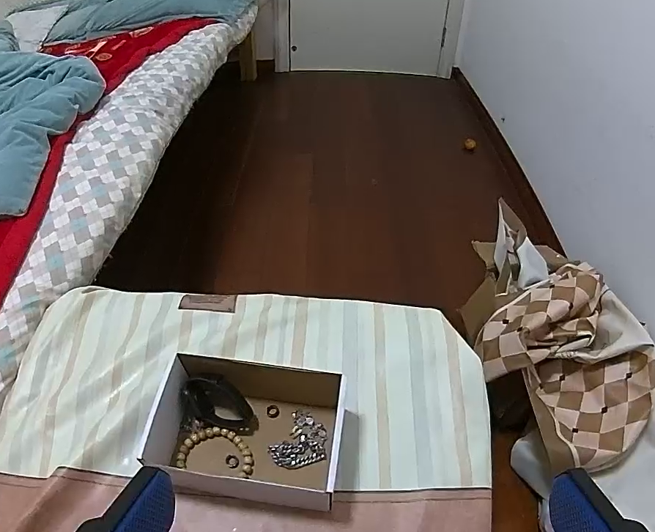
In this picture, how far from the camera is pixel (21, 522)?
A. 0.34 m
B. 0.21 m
A.
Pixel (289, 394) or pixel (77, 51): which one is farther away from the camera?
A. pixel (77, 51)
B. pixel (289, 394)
A.
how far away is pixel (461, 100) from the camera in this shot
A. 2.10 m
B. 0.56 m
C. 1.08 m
A.
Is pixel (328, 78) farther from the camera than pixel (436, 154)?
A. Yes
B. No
A.
